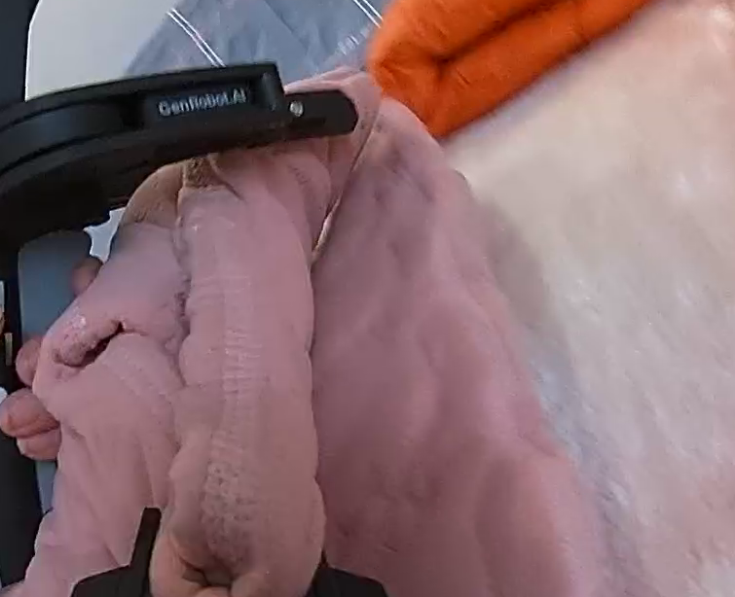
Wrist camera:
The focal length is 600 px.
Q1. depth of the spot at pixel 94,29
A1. 1291 mm

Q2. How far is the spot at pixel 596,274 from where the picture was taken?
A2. 236 mm

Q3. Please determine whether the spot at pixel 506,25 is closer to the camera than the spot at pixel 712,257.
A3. no

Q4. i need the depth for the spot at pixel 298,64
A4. 1111 mm

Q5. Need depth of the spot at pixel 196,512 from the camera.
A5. 87 mm

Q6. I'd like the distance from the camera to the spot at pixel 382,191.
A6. 210 mm

